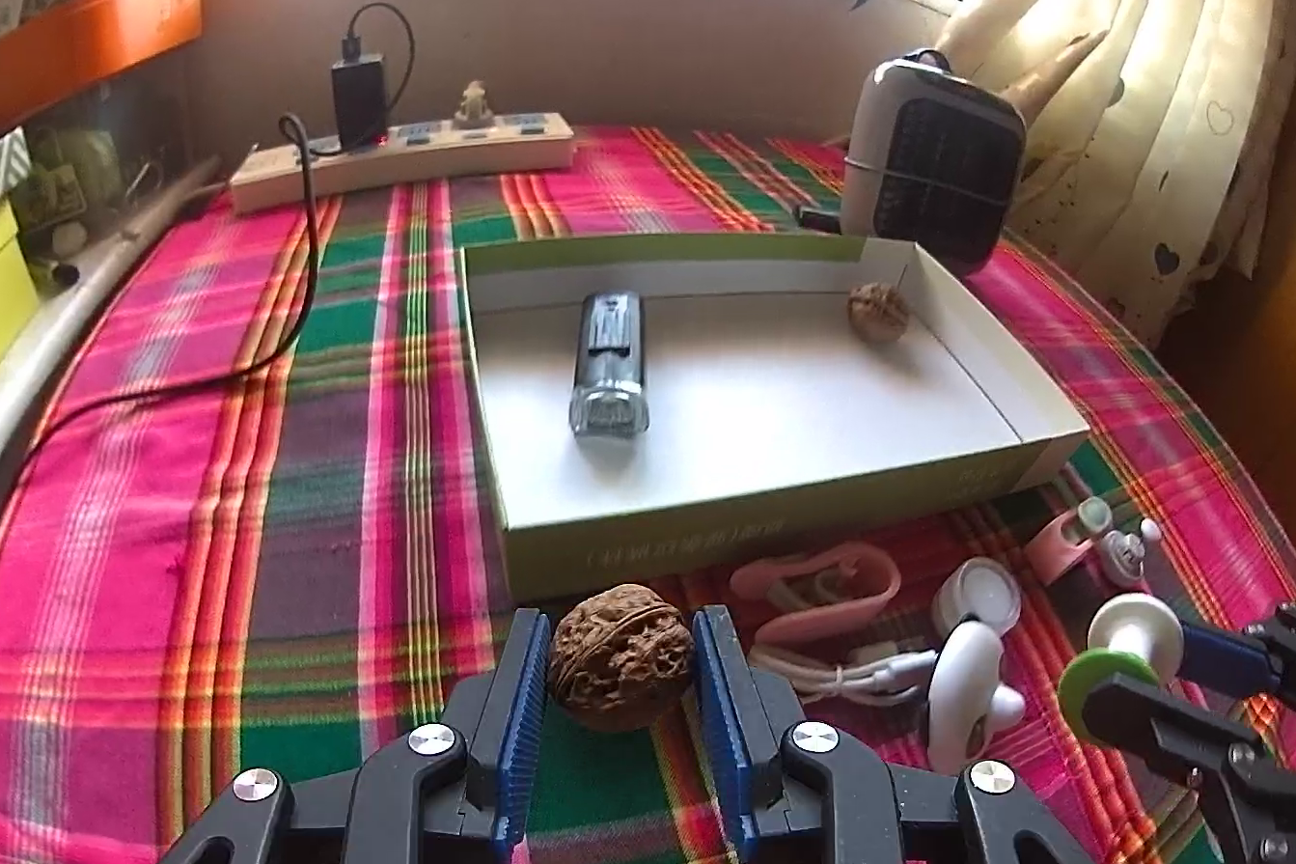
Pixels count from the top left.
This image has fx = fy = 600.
### Would a finger opening of 4 cm be wide enough for the dark flashlight?
Yep

### Compared with the green-sided box at 772,535, is the dark flashlight down or up in the picture?
up

### Is the brown walnut a place that the dark flashlight reaches by moving closer to the camera or farther from the camera?
closer

### Camera-relative depth: does the green-sided box at 772,535 move closer or farther to get to the brown walnut?
closer

### With respect to the picture, does the brown walnut head down or up to reach the dark flashlight?
up

